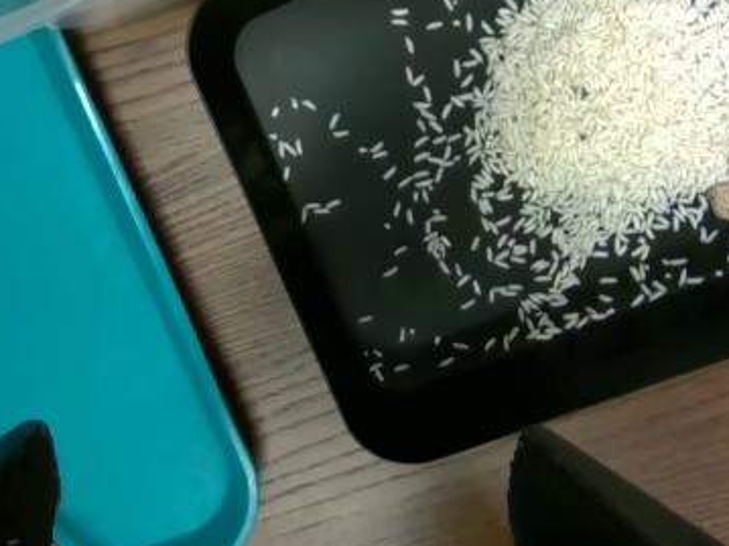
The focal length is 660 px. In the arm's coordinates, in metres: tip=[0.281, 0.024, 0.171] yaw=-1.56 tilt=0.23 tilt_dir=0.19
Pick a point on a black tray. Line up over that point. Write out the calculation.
Black tray: at (293, 37)
Spot straight below the gripper: (300, 215)
Gap right in the image ≈ -0.004 m
Gap up in the image ≈ 0.069 m
Image right, in the arm's axes = (cos(yaw), sin(yaw)) = (cos(-1.56), sin(-1.56)) = (0.011, -1.000)
Image up, in the arm's axes = (-sin(yaw), cos(yaw)) = (1.000, 0.011)
Move = gap right * image right + gap up * image up = -0.004 * (0.011, -1.000) + 0.069 * (1.000, 0.011) = (0.069, 0.005) m
New position = tip + move = (0.281, 0.024) + (0.069, 0.005) = (0.350, 0.029) m
Distance to move = sqrt(0.069^2 + 0.005^2) = 0.069 m
Already lined up (within 0.02 m)? 0.069 >= 0.02, so no
